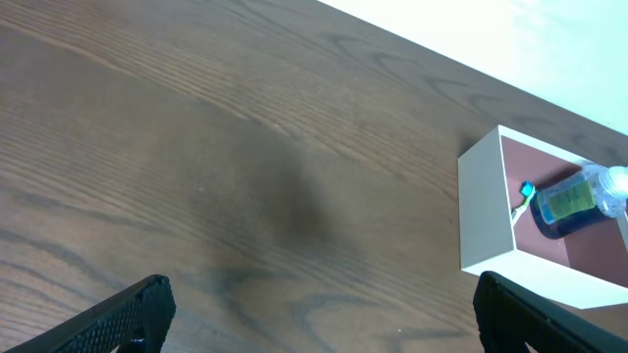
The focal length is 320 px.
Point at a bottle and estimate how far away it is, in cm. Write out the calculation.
Location: (583, 201)
Opposite edges: (574, 175), (591, 224)
Apparent span = sqrt((591 - 574)**2 + (224 - 175)**2) = 52 px
Real span ~ 7.1 cm
Depth = focal length * real span / apparent span = 320 * 7.1 / 52 = 43.7 cm
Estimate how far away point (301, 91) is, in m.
0.493
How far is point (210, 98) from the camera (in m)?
0.441
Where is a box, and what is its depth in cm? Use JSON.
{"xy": [502, 249], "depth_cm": 36.2}
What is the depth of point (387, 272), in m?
0.391
